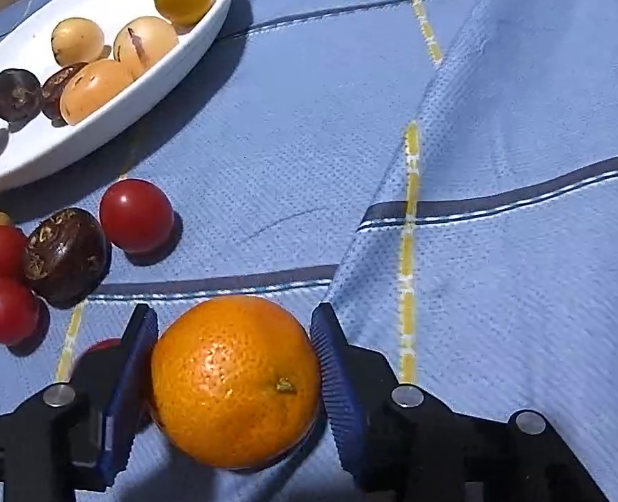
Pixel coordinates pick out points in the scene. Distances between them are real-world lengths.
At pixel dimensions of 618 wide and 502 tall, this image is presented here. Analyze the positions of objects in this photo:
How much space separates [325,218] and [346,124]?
0.048 m

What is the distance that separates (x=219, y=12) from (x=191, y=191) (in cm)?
9.8

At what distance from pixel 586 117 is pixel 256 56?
172 millimetres

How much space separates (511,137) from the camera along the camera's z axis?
14.7 cm

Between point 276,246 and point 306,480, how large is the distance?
3.27 inches

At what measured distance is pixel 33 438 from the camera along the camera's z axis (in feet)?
0.188

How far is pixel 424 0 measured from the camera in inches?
8.31

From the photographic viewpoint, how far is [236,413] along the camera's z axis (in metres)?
0.093

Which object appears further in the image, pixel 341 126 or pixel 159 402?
pixel 341 126

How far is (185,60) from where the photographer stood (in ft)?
0.621

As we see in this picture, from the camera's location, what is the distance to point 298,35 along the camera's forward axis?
0.716ft

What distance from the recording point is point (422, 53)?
0.621 feet

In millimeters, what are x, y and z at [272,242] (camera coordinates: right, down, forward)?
(-14, -3, 159)

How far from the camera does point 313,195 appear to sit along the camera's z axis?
0.164 m

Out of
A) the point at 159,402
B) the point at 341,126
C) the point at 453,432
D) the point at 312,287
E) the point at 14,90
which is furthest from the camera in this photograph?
the point at 14,90

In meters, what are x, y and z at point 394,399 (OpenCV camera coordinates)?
(0.017, 0.029, 0.080)

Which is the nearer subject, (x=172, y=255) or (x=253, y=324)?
(x=253, y=324)

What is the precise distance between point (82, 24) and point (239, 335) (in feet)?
0.807

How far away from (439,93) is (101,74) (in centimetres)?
15.7

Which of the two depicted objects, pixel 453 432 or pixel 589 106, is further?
pixel 589 106

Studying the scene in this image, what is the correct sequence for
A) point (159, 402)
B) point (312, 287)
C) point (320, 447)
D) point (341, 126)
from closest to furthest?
point (159, 402)
point (320, 447)
point (312, 287)
point (341, 126)

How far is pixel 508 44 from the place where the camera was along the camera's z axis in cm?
15.4

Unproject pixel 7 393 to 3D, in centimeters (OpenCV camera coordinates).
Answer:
(-12.8, 6.8, 14.6)
